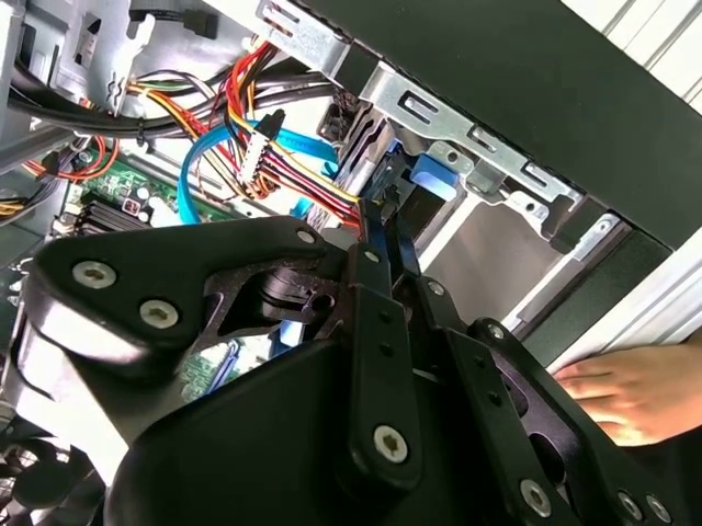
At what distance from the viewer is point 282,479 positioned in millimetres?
60

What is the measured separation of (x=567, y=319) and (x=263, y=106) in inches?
6.86

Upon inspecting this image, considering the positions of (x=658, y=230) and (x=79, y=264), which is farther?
(x=658, y=230)

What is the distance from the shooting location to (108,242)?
7.7 cm

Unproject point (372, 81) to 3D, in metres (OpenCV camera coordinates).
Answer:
(0.007, -0.053, 0.128)

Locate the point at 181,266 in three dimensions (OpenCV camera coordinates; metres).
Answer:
(-0.031, 0.001, 0.081)

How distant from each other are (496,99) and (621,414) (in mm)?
345

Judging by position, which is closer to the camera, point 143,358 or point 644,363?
point 143,358

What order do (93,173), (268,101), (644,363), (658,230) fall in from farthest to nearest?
(644,363) → (93,173) → (268,101) → (658,230)

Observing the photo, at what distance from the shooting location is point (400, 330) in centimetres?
9.1

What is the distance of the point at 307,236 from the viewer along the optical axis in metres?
0.11

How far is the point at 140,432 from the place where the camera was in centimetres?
6.3

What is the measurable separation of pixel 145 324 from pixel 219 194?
0.26 m

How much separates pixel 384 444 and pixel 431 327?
0.150 ft

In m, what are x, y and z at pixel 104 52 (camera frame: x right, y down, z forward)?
(-0.127, -0.108, 0.222)

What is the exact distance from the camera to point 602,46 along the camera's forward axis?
11.9 cm

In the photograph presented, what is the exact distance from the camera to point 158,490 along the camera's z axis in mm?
52

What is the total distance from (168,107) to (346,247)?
150 millimetres

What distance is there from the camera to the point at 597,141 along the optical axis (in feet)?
0.43

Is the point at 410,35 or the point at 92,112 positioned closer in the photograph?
the point at 410,35

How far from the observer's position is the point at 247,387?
71mm

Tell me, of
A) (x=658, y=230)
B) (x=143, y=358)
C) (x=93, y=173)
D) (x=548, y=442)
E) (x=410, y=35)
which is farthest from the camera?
(x=93, y=173)

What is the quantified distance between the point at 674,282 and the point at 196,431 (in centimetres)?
42.5
